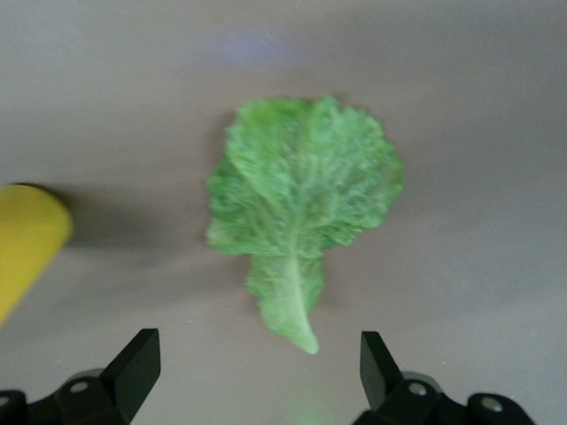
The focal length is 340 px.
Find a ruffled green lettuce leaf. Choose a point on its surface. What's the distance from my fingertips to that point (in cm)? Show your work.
Where the fingertips would meet: pixel (263, 338), depth ≈ 16.4 cm
Ruffled green lettuce leaf: pixel (301, 194), depth ≈ 20.0 cm
Ahead = object depth − fingertip depth = 20.0 − 16.4 = 3.6 cm
Right of the fingertips ≈ 2.0 cm
Down from the fingertips ≈ -7.1 cm
Total distance = √(ahead² + right² + down²) = √(3.6² + 2.0² + (-7.1)²) = 8.2 cm
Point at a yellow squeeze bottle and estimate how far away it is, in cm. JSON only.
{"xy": [27, 240], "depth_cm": 17.7}
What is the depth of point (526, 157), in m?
0.223
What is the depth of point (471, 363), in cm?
33.4
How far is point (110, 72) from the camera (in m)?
0.177
